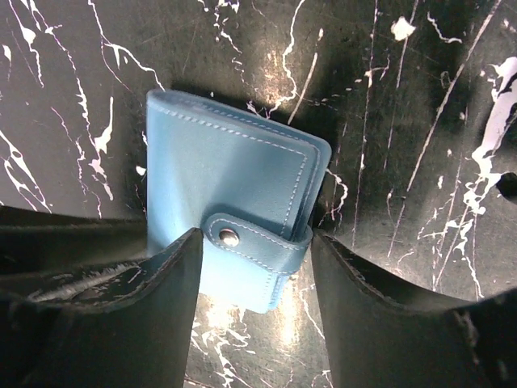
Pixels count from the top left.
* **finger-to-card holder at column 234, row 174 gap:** 4 centimetres
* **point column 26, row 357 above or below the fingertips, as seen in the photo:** below
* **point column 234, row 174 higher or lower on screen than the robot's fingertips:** higher
